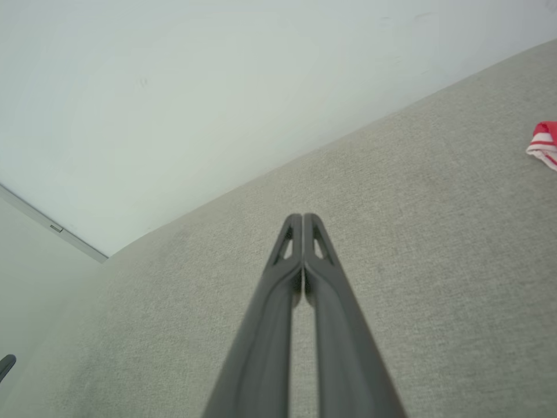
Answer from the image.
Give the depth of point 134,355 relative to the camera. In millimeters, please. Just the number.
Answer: 353
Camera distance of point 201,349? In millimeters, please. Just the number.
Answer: 295
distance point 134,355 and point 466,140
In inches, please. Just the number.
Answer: 17.9
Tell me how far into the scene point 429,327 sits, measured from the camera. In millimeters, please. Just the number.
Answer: 187
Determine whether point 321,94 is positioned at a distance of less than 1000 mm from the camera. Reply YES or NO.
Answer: YES
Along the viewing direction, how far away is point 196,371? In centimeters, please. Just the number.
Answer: 28.1
